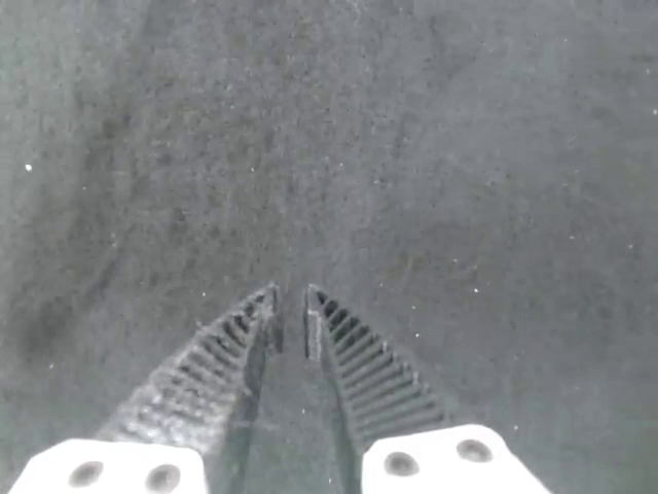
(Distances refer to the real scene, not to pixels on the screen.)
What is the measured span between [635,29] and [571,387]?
0.394 feet

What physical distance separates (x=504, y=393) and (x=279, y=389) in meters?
0.076

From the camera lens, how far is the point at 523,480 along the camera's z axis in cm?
7.4

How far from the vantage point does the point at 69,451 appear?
0.075 metres

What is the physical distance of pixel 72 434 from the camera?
0.174 metres

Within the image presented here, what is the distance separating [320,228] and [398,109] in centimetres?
4.9

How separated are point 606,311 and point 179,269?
0.146m

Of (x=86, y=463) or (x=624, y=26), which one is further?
(x=624, y=26)

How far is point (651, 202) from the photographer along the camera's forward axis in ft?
0.501

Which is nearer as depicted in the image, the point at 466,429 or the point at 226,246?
the point at 466,429

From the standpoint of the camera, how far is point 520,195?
15.7 cm

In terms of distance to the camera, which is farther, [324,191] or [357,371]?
[324,191]

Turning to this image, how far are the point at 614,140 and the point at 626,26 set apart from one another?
3.8 centimetres

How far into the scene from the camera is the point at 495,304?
156 mm

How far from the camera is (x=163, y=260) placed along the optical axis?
17.0cm

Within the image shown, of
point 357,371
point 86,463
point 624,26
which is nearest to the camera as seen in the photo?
point 86,463

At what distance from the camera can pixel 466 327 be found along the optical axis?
15.7 cm

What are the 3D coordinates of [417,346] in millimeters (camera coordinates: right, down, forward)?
(32, 36, 159)

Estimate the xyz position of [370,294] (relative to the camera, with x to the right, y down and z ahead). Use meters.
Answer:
(0.016, 0.019, 0.161)

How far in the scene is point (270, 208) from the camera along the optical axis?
0.545ft

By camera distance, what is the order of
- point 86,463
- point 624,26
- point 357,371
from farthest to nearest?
point 624,26 → point 357,371 → point 86,463

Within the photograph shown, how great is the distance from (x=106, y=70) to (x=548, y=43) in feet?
0.514

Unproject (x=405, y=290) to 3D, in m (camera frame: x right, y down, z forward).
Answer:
(0.028, 0.017, 0.160)
